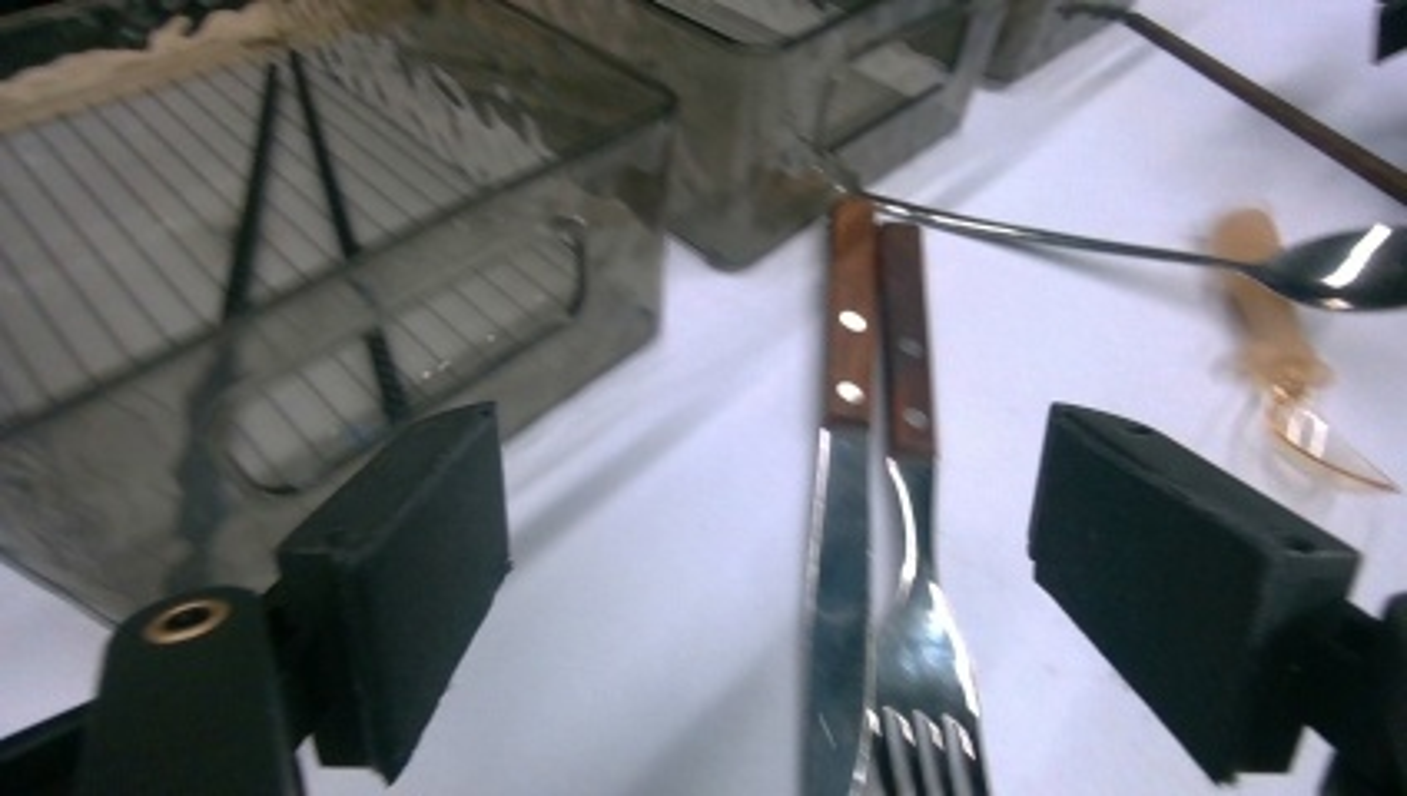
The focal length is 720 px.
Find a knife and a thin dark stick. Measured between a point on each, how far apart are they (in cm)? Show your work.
Knife: pixel (837, 558), depth ≈ 17.7 cm
Thin dark stick: pixel (313, 134), depth ≈ 27.7 cm
Gap in the image plane ≈ 23.2 cm
Depth gap = 27.7 - 17.7 = 10.0 cm
Total distance = √(gap in the image plane² + depth gap²) = √(23.2² + 10.0²) = 25.3 cm
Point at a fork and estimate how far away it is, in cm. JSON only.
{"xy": [924, 724], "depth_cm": 15.5}
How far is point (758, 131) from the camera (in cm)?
20.2
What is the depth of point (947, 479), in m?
0.198
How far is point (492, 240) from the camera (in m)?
0.147
